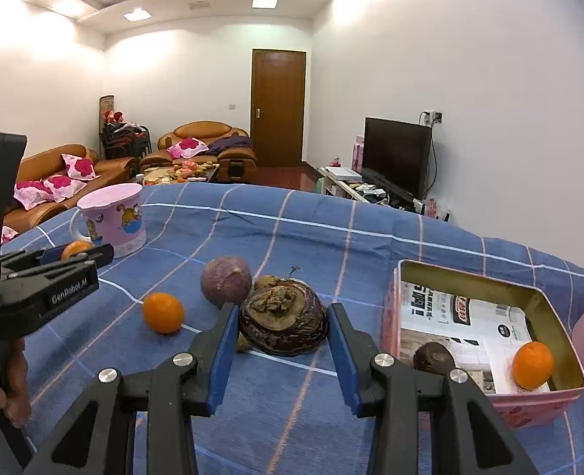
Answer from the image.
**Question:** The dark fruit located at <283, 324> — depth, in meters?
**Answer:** It's about 0.104m away.

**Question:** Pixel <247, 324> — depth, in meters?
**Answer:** It's about 0.109m away.

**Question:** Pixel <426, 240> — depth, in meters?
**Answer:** It's about 0.281m away.

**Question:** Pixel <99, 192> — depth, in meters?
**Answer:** It's about 0.296m away.

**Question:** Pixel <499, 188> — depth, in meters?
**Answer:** It's about 0.935m away.

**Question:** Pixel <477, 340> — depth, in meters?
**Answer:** It's about 0.195m away.

